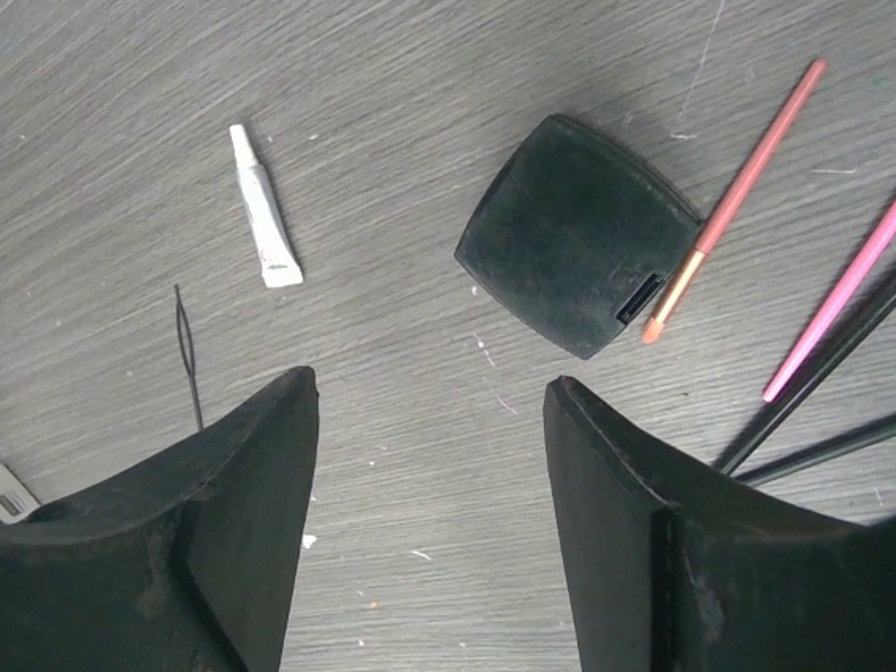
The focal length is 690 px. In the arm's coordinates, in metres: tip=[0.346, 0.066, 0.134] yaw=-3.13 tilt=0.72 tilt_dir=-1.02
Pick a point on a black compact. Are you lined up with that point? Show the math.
Black compact: at (578, 235)
Where the gripper would land if lowered straight down: (551, 285)
Offset right in the image: about 0.008 m
Offset up in the image: about 0.018 m
Image right, in the arm's axes = (cos(yaw), sin(yaw)) = (cos(-3.13), sin(-3.13)) = (-1.000, -0.012)
Image up, in the arm's axes = (-sin(yaw), cos(yaw)) = (0.012, -1.000)
Move = offset right * image right + offset up * image up = 0.008 * (-1.000, -0.012) + 0.018 * (0.012, -1.000) = (-0.008, -0.018) m
Goal = tip + move = (0.346, 0.066) + (-0.008, -0.018) = (0.338, 0.048) m
Distance to move = sqrt((-0.008)^2 + (-0.018)^2) = 0.01970 m
Lined up (within 0.02 m)? 0.01970 < 0.02, so yes
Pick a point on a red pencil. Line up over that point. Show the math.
Red pencil: at (760, 156)
Where the gripper would land if lowered straight down: (551, 285)
Offset right in the image: about 0.062 m
Offset up in the image: about 0.044 m
Image right, in the arm's axes = (cos(yaw), sin(yaw)) = (cos(-3.13), sin(-3.13)) = (-1.000, -0.012)
Image up, in the arm's axes = (-sin(yaw), cos(yaw)) = (0.012, -1.000)
Move = offset right * image right + offset up * image up = 0.062 * (-1.000, -0.012) + 0.044 * (0.012, -1.000) = (-0.061, -0.045) m
Goal = tip + move = (0.346, 0.066) + (-0.061, -0.045) = (0.285, 0.021) m
Distance to move = sqrt((-0.061)^2 + (-0.045)^2) = 0.076 m
Lined up before the move (within 0.02 m)? 0.076 >= 0.02, so no
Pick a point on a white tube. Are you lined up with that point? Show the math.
White tube: at (279, 267)
Where the gripper would land if lowered straight down: (551, 285)
Offset right in the image: about -0.126 m
Offset up in the image: about -0.008 m (measured parallel to the ground, though from here the point appears above the landing spot)
Image right, in the arm's axes = (cos(yaw), sin(yaw)) = (cos(-3.13), sin(-3.13)) = (-1.000, -0.012)
Image up, in the arm's axes = (-sin(yaw), cos(yaw)) = (0.012, -1.000)
Move = offset right * image right + offset up * image up = -0.126 * (-1.000, -0.012) + (-0.008) * (0.012, -1.000) = (0.126, 0.010) m
Goal = tip + move = (0.346, 0.066) + (0.126, 0.010) = (0.472, 0.076) m
Distance to move = sqrt(0.126^2 + 0.010^2) = 0.126 m
Lined up (within 0.02 m)? 0.126 >= 0.02, so no
